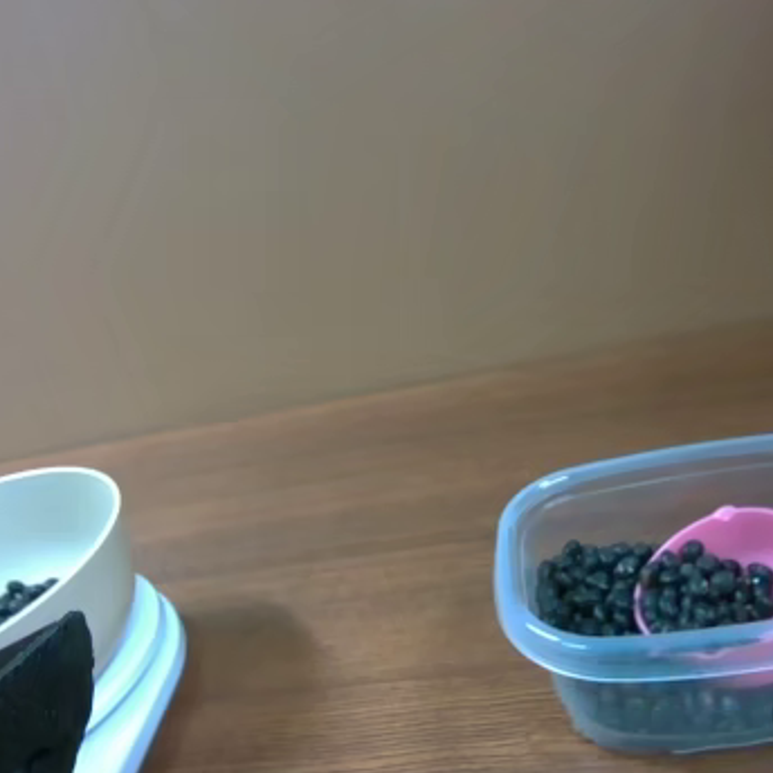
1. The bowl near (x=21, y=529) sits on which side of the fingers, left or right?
Left
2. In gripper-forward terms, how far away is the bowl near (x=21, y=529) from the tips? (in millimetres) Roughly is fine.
261 mm
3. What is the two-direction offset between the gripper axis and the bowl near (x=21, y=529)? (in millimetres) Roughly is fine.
Left by 238 mm, then down by 164 mm
